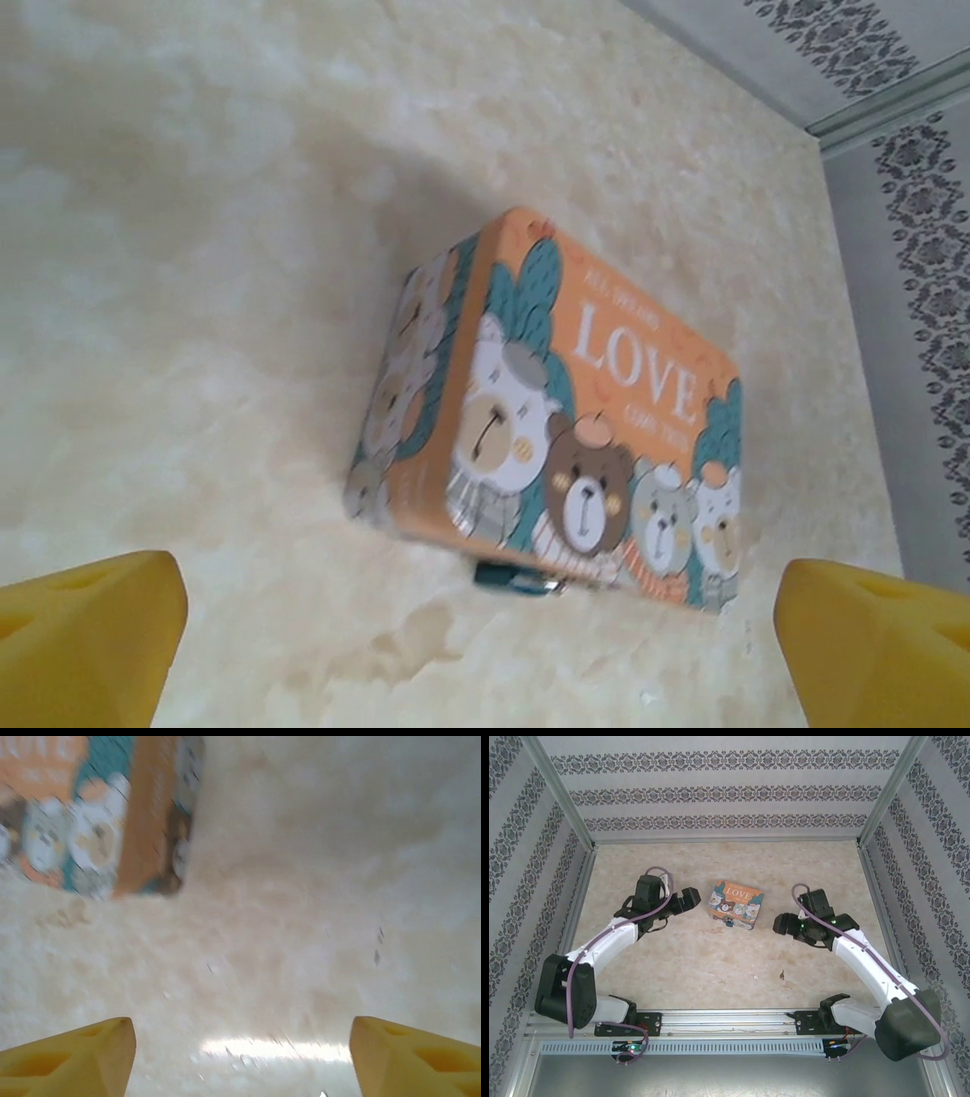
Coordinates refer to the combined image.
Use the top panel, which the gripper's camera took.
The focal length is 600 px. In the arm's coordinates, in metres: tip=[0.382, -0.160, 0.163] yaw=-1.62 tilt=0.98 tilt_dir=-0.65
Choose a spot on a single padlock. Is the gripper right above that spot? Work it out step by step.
Single padlock: pixel (517, 577)
Where the gripper would land: (198, 566)
Offset right in the image ~ 0.122 m
Offset up in the image ~ -0.005 m
Image right, in the arm's axes = (cos(yaw), sin(yaw)) = (cos(-1.62), sin(-1.62)) = (-0.049, -0.999)
Image up, in the arm's axes = (-sin(yaw), cos(yaw)) = (0.999, -0.049)
Move = offset right * image right + offset up * image up = 0.122 * (-0.049, -0.999) + (-0.005) * (0.999, -0.049) = (-0.011, -0.122) m
Target = tip + move = (0.382, -0.160) + (-0.011, -0.122) = (0.371, -0.282) m
Distance to move = sqrt((-0.011)**2 + (-0.122)**2) = 0.122 m
Lined up (within 0.02 m)? 0.122 >= 0.02, so no
